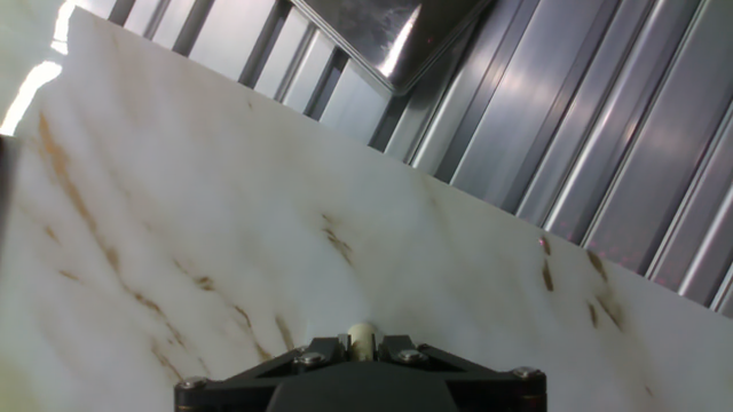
1. Camera distance of the surface at (604, 196)?
28.4 centimeters
2. Find the depth of the surface at (578, 284).
28.3 centimeters
3. what is distance of the surface at (370, 77) to the camera
28.5 centimeters
4. Straight-line distance, the surface at (124, 230) to the surface at (578, 284)?
25.2 centimeters
5. What's the camera's distance to the surface at (154, 195)?
28.8 centimeters
6. What distance is the surface at (64, 177) from the camera at?
28.9 centimeters
7. Length of the straight line joining the surface at (64, 177) and the surface at (154, 195)?
5.1 centimeters
